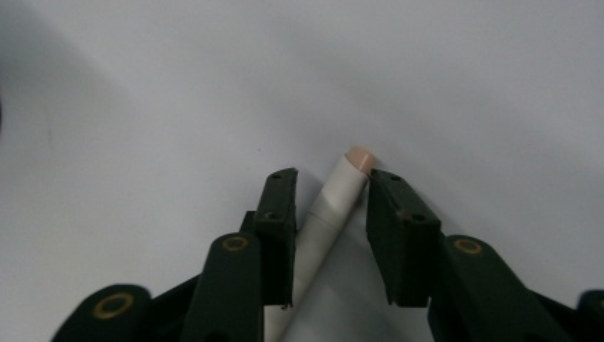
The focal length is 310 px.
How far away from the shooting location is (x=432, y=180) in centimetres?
11.5

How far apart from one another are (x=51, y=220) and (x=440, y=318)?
14.0cm

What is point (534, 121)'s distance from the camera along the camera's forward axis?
0.382 ft

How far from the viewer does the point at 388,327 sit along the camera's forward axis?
0.350 ft

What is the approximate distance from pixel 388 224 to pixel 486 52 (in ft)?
0.301

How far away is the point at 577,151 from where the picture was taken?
113mm

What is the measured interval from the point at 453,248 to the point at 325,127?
69mm

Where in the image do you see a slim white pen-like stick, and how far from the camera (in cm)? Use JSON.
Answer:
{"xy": [335, 204], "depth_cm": 11.0}

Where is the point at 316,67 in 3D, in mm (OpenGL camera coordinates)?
(6, 42, -125)

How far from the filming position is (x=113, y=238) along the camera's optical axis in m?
0.118

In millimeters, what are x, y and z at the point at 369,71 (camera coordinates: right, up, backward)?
(27, 40, -124)

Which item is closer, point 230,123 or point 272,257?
point 272,257

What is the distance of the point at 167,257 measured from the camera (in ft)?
0.379

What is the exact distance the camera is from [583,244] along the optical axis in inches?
4.24

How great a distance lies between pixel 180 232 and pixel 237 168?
32 mm

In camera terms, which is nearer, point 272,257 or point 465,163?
point 272,257

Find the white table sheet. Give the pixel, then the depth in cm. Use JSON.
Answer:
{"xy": [462, 86], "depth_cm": 12.0}

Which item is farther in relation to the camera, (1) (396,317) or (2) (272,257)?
(1) (396,317)

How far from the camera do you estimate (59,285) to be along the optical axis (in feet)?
0.381
